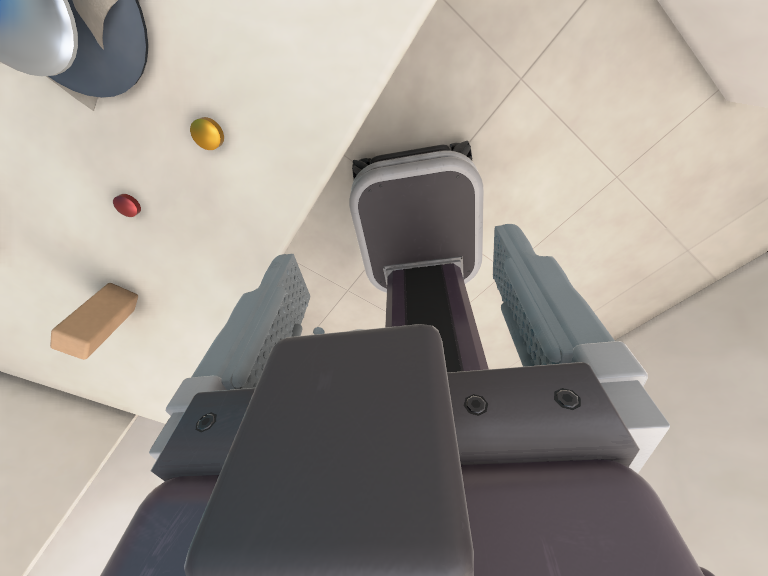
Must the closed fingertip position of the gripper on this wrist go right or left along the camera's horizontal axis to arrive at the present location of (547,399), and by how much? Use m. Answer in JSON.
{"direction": "right", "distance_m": 0.028}

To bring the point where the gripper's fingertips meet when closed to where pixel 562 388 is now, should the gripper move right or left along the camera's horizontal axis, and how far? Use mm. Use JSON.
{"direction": "right", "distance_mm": 31}

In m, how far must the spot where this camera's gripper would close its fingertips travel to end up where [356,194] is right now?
0.824

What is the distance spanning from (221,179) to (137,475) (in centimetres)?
106.0

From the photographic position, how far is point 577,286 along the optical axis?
1409mm

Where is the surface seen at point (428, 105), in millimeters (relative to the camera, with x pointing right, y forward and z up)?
(140, 1002, 575)

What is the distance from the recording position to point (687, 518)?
1103 millimetres

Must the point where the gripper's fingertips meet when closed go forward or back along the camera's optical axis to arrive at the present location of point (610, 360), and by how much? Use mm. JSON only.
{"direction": "back", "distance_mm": 80}

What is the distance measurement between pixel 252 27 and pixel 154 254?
368mm

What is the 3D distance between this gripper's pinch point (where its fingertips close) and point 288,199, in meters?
0.344

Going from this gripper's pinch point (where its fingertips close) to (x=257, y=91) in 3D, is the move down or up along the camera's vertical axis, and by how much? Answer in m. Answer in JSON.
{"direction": "up", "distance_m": 0.218}

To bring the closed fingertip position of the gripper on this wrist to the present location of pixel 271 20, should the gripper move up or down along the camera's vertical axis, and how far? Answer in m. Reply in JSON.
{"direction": "up", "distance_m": 0.267}

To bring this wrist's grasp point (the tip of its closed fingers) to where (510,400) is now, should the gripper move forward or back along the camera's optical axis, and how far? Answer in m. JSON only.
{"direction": "back", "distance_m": 0.093}

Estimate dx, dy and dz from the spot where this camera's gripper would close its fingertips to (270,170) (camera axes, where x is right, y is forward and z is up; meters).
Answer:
(-0.157, 0.269, 0.146)

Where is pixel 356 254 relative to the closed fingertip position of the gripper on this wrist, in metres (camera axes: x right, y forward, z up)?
(-0.121, 1.188, 0.130)

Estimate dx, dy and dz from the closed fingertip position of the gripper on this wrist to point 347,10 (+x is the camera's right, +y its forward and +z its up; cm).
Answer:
(-4.2, 16.7, 27.2)

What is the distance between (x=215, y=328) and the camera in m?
0.615

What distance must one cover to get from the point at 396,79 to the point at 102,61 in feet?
2.642

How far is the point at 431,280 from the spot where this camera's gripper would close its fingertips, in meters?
0.842

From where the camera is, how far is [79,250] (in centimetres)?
51.5
